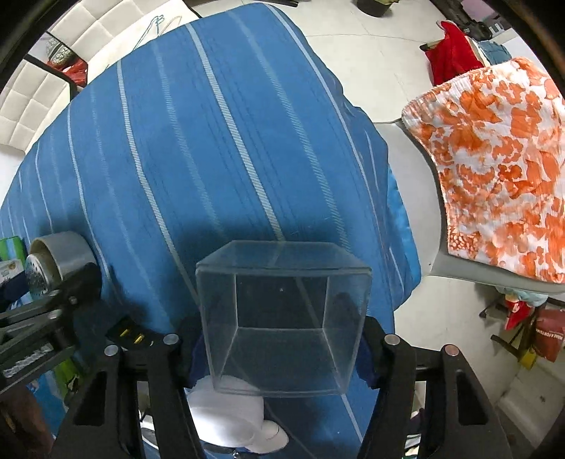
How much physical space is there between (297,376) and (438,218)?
455 millimetres

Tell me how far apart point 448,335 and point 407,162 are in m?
1.050

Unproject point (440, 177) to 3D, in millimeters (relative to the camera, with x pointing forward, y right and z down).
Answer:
(347, 331, -128)

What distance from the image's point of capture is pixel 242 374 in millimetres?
79

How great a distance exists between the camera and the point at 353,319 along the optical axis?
0.246 feet

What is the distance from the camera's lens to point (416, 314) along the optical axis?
2.592ft

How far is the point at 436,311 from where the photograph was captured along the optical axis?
2.618ft

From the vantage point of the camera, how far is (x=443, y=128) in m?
0.284

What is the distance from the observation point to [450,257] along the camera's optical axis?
36.7cm

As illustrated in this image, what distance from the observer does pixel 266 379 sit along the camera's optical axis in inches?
3.07

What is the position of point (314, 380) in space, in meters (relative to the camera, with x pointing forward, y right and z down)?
(0.078, 0.015, 0.060)

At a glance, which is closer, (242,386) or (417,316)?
(242,386)

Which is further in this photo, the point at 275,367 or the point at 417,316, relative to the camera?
the point at 417,316

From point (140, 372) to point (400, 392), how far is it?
9.5 cm

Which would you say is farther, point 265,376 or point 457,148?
point 457,148

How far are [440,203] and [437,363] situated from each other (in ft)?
1.431

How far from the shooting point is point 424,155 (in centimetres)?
36.1
